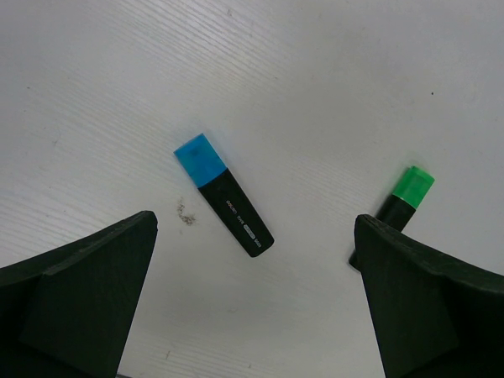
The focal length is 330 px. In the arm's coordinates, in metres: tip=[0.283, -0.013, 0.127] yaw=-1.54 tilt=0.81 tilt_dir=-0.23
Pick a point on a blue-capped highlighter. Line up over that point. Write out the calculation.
Blue-capped highlighter: at (213, 180)
Spot straight below the gripper: (222, 190)
Gap right in the picture ≈ -0.007 m
Gap up in the picture ≈ 0.008 m
Picture right, in the arm's axes = (cos(yaw), sin(yaw)) = (cos(-1.54), sin(-1.54)) = (0.031, -1.000)
Picture up, in the arm's axes = (-sin(yaw), cos(yaw)) = (1.000, 0.031)
Move = gap right × picture right + gap up × picture up = -0.007 × (0.031, -1.000) + 0.008 × (1.000, 0.031) = (0.008, 0.007) m
Goal = tip + move = (0.283, -0.013) + (0.008, 0.007) = (0.291, -0.006) m
Length of the move = √(0.008² + 0.007²) = 0.011 m
Lined up to begin with (within 0.02 m)? 0.011 < 0.02, so yes
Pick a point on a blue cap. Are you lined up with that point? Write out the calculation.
Blue cap: at (196, 155)
Spot straight below the gripper: (222, 190)
Gap right in the picture ≈ -0.018 m
Gap up in the picture ≈ 0.026 m
Picture right, in the arm's axes = (cos(yaw), sin(yaw)) = (cos(-1.54), sin(-1.54)) = (0.031, -1.000)
Picture up, in the arm's axes = (-sin(yaw), cos(yaw)) = (1.000, 0.031)
Move = gap right × picture right + gap up × picture up = -0.018 × (0.031, -1.000) + 0.026 × (1.000, 0.031) = (0.025, 0.019) m
Goal = tip + move = (0.283, -0.013) + (0.025, 0.019) = (0.308, 0.006) m
Length of the move = √(0.025² + 0.019²) = 0.031 m
Lined up (within 0.02 m)? 0.031 ≥ 0.02, so no
